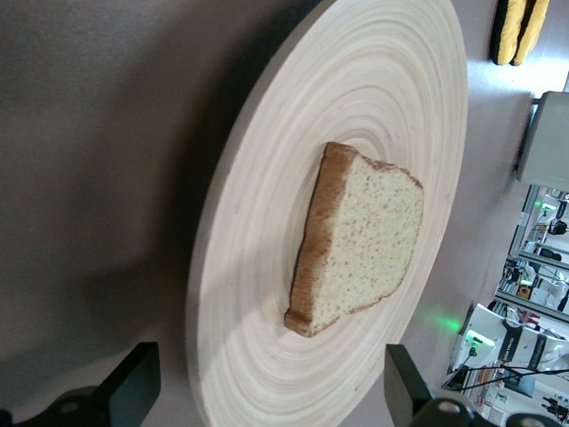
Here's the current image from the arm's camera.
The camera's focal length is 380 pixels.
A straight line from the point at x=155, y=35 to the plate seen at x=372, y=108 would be 143 millimeters long.
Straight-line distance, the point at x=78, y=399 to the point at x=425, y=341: 713 millimeters.
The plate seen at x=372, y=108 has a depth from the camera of 241 millimeters.
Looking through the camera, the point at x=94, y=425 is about 98 millimeters away.
